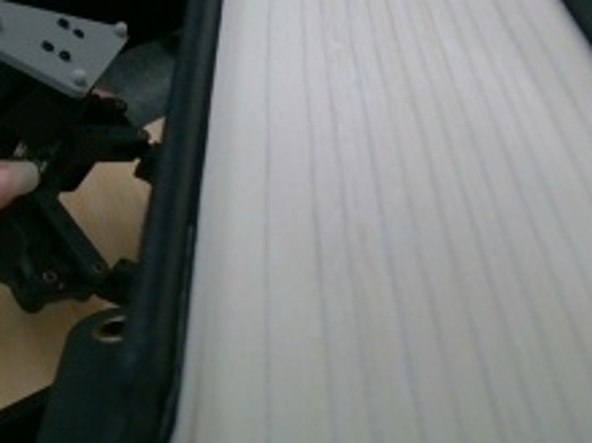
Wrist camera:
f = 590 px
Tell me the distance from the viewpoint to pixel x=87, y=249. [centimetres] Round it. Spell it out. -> Twenty-six centimetres.
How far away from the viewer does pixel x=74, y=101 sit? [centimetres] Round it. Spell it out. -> Twenty-six centimetres.
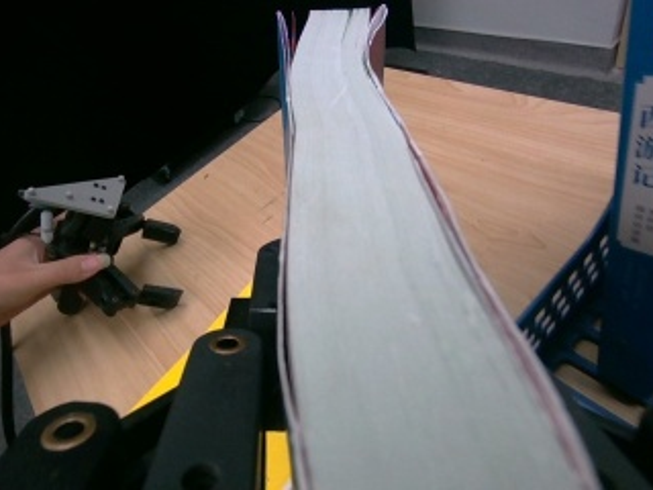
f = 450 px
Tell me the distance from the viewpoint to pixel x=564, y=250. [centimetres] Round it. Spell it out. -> Thirty-seven centimetres.
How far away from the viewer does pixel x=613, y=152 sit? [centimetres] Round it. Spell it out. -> Forty-three centimetres.
